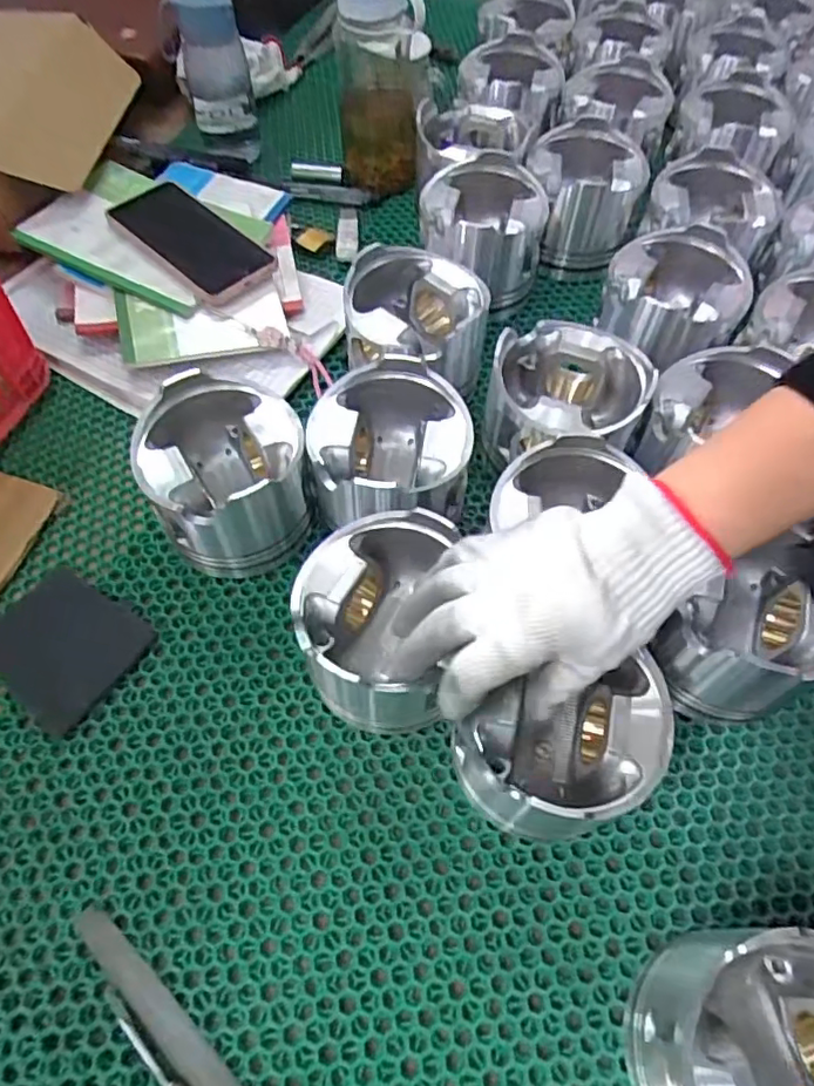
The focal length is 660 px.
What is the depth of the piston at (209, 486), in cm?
47.0
